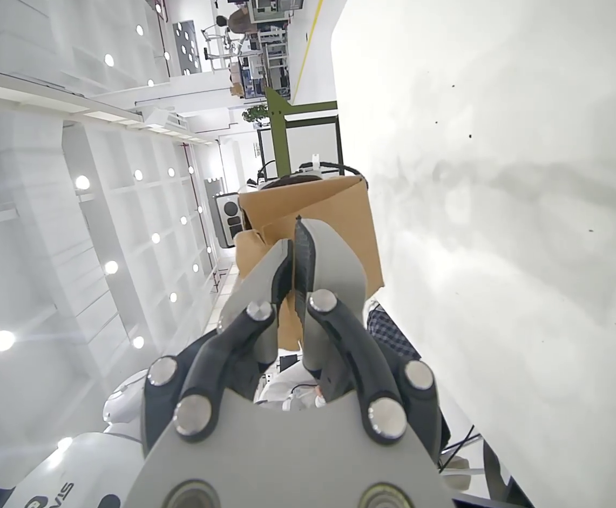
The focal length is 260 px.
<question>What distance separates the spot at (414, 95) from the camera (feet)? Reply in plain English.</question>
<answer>Relative to the camera, the spot at (414, 95) sits at a depth of 0.9 ft.</answer>
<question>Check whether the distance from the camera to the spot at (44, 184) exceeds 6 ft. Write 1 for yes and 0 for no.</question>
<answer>1</answer>
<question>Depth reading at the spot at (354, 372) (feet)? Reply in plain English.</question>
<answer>The spot at (354, 372) appears at a camera distance of 0.2 ft.</answer>
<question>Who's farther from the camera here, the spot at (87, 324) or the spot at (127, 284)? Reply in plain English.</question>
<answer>Of the two, the spot at (87, 324) and the spot at (127, 284), the farther is the spot at (127, 284).</answer>
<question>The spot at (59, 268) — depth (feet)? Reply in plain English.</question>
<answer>Relative to the camera, the spot at (59, 268) sits at a depth of 11.4 ft.</answer>
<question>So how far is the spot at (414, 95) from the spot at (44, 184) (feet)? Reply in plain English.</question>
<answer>Going straight from the spot at (414, 95) to the spot at (44, 184) covers 17.0 ft.</answer>
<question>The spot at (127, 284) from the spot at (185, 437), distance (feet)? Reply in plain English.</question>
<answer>The distance from the spot at (127, 284) to the spot at (185, 437) is 17.8 ft.</answer>
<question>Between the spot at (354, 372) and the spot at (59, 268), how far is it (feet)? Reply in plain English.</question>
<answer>The spot at (59, 268) and the spot at (354, 372) are 16.2 ft apart.</answer>
